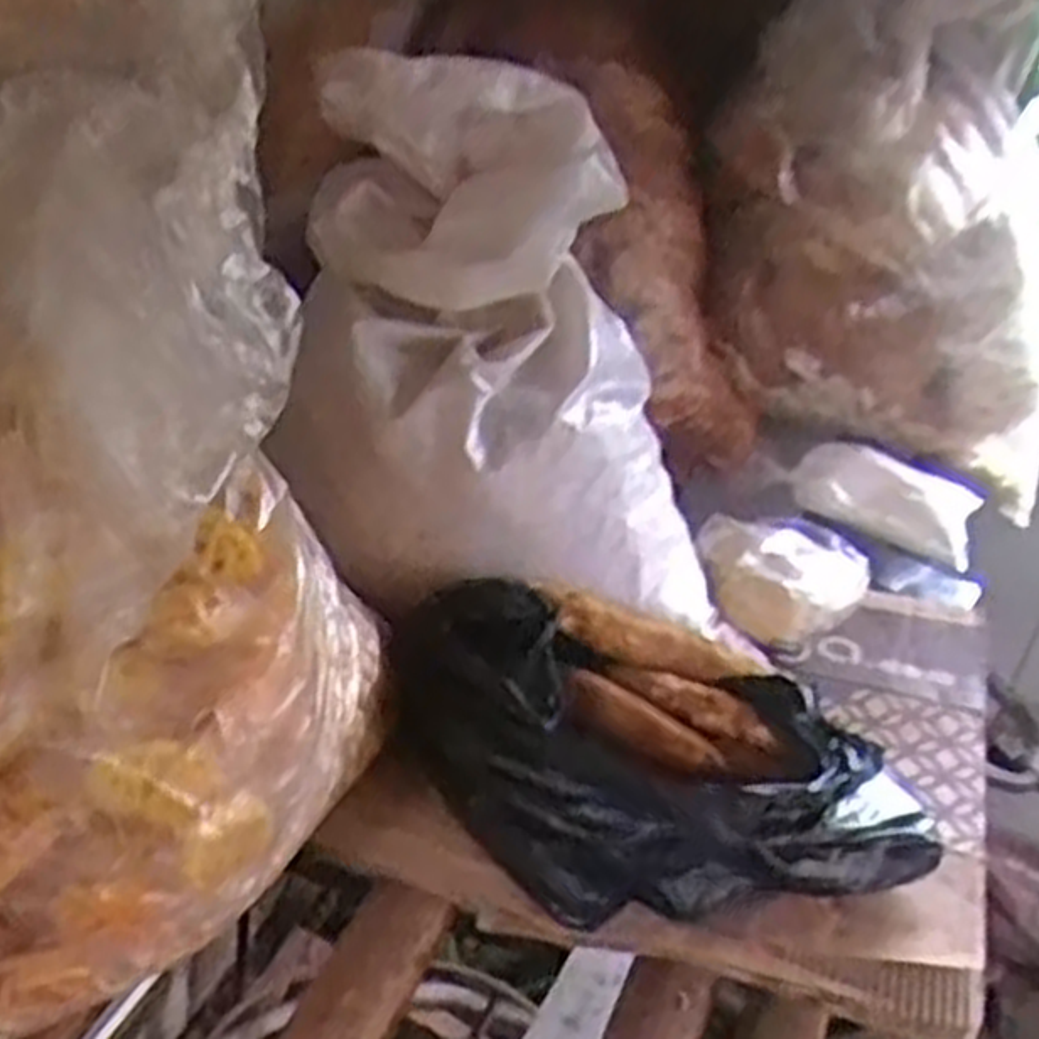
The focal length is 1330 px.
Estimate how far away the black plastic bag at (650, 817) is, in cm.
87.2
